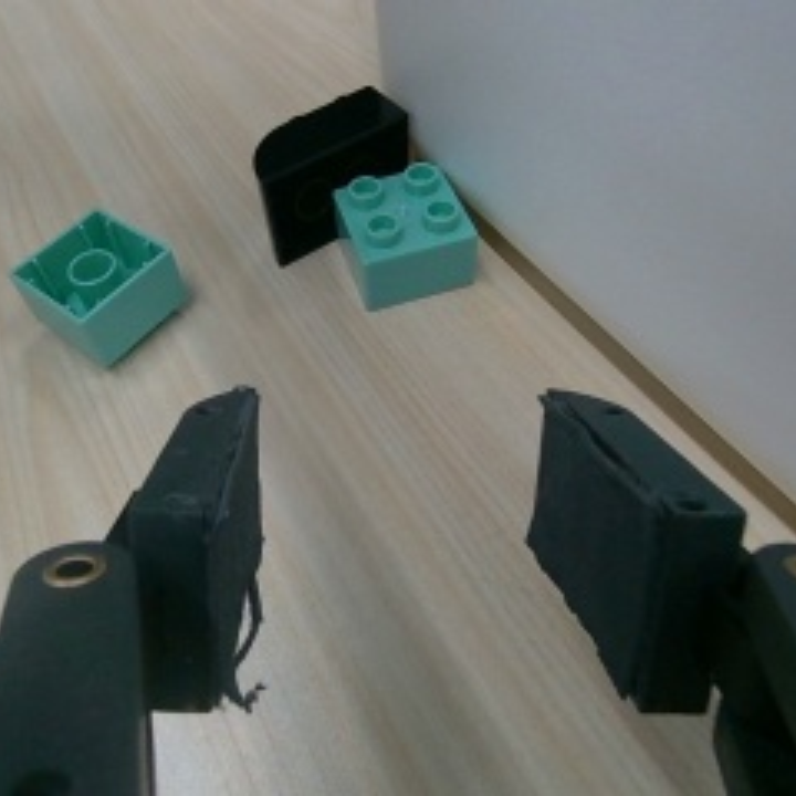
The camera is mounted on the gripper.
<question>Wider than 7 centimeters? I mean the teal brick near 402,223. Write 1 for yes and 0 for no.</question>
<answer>0</answer>
